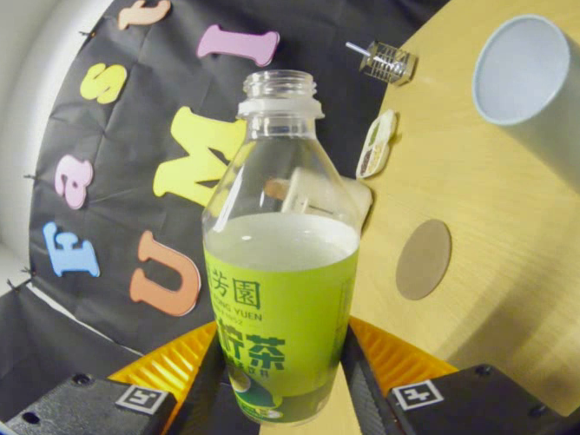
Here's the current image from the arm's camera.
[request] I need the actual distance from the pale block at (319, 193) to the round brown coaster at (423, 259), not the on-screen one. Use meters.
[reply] 0.288 m
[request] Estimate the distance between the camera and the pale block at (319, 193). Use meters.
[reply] 0.099 m
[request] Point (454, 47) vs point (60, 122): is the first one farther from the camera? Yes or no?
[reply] no
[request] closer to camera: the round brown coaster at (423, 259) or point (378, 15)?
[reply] the round brown coaster at (423, 259)
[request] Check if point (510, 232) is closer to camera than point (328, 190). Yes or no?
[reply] no
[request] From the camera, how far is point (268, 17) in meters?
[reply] 0.706 m
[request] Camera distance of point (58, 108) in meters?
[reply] 0.835 m
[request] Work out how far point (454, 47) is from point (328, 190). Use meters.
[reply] 0.525 m
